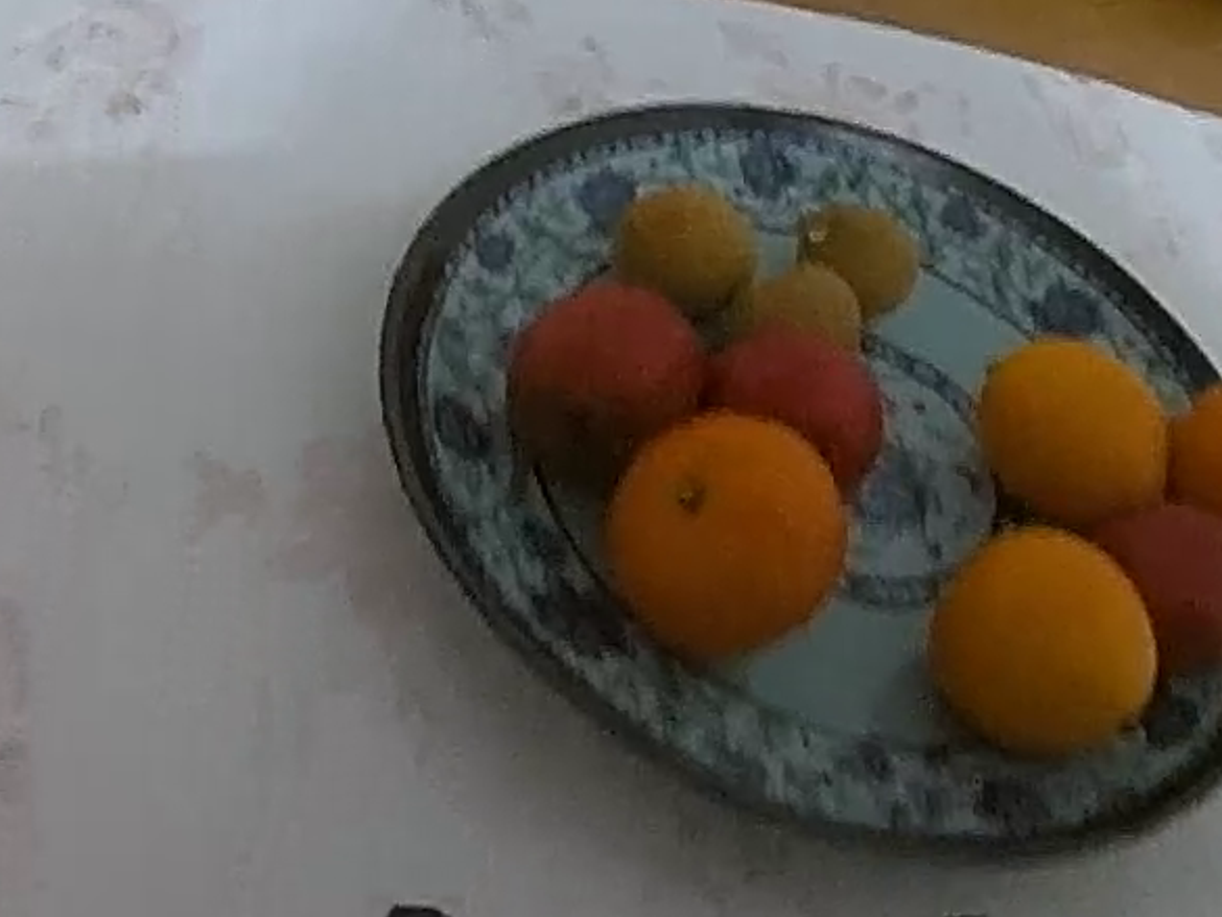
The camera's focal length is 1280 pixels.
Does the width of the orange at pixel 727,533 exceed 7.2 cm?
No.

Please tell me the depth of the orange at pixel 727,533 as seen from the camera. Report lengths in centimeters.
17.9 cm.

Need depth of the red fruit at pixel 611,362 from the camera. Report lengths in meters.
0.193 m.

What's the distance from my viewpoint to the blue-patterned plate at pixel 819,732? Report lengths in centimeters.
19.6 cm.

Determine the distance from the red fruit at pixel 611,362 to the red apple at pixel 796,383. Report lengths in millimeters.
31 mm.

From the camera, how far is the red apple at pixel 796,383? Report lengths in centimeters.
20.3 cm.

